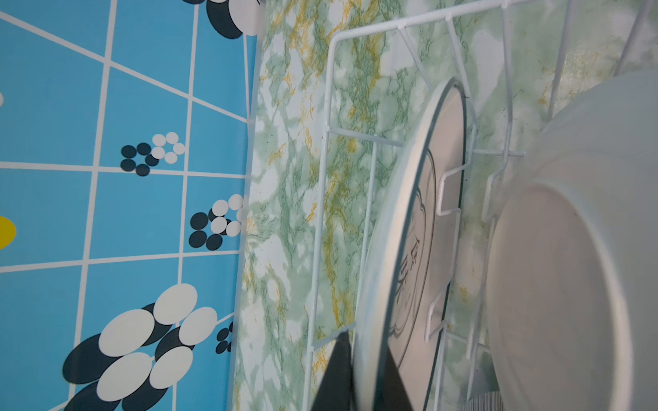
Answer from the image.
Q: Depth to the spot at x=306, y=58, please.
A) 7 inches
B) 13 inches
C) 4 inches
D) 2 inches
A: B) 13 inches
Q: How far back from the lens is the spot at x=121, y=351?
A) 23 inches
B) 50 inches
C) 34 inches
D) 15 inches
A: D) 15 inches
Q: distance camera the spot at x=327, y=8
A) 12 inches
B) 104 inches
C) 51 inches
D) 25 inches
A: A) 12 inches
Q: Give me the direct distance from the spot at x=270, y=266 to the spot at x=327, y=8.
A) 26 inches
B) 13 inches
C) 6 inches
A: B) 13 inches
Q: Measure the spot at x=155, y=155 to the spot at x=218, y=219, straight line.
A) 7 inches
B) 5 inches
A: B) 5 inches
Q: Depth of the spot at x=155, y=155 from the viewer?
A) 9 inches
B) 6 inches
C) 14 inches
A: C) 14 inches
Q: What's the distance from my viewpoint to the spot at x=218, y=219?
A) 18 inches
B) 32 inches
A: A) 18 inches
Q: Please report the distance between the lens and the spot at x=270, y=266.
A) 16 inches
B) 34 inches
C) 156 inches
D) 72 inches
A: A) 16 inches
